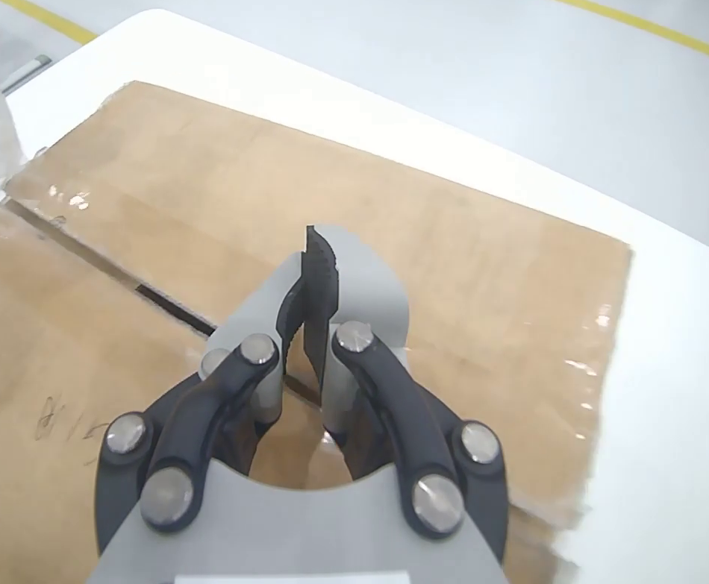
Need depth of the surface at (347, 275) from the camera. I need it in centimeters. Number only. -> 9.4
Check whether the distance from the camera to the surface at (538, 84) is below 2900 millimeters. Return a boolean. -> true
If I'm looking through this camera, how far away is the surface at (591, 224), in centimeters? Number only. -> 35.0
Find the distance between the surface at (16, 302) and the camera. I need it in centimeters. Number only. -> 14.7
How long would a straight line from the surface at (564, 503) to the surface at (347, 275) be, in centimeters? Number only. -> 10.5
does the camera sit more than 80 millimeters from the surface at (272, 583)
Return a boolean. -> false
